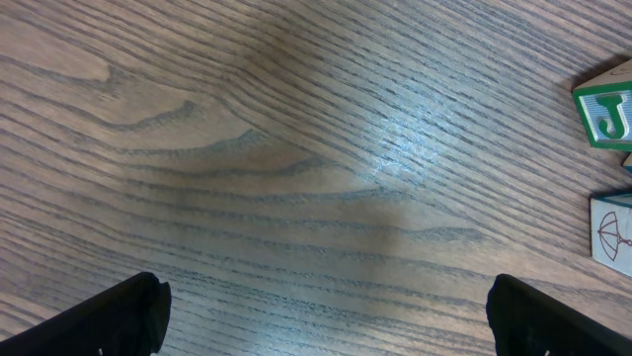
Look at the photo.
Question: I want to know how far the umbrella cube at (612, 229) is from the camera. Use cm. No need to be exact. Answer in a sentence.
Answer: The depth is 14 centimetres.

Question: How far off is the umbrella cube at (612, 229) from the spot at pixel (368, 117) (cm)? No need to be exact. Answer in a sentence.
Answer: I'd say 12 centimetres.

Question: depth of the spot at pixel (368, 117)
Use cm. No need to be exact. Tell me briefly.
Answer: Somewhere near 14 centimetres.

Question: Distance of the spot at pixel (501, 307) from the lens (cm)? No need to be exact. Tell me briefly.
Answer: About 9 centimetres from the camera.

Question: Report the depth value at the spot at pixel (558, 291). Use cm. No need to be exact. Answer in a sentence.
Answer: I'd say 16 centimetres.

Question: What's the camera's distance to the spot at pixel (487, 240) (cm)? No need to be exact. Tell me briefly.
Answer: Looks like 15 centimetres.

